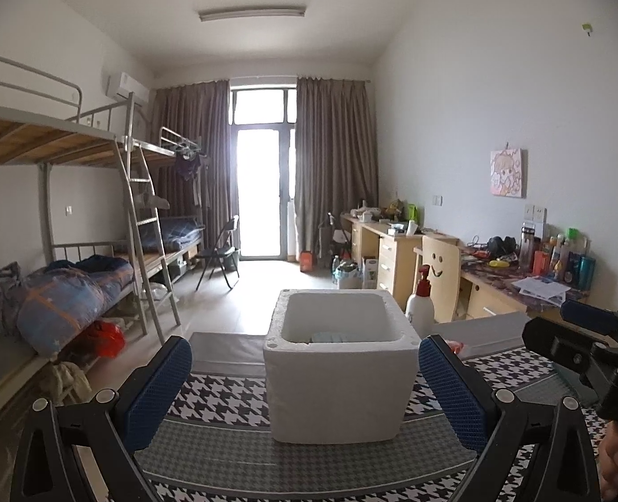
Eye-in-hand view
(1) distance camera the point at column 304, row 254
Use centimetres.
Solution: 355cm
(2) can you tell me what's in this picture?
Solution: it's a dorm-style room with metal bunk beds on the left, desks along the right wall, curtains around a bright glass door, and a white foam box on a table in front of the gripper.
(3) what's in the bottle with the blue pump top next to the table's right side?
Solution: the pump top is actually red, not blue, and i can't see what's inside the white bottle.
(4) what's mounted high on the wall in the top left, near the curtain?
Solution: a white air conditioner
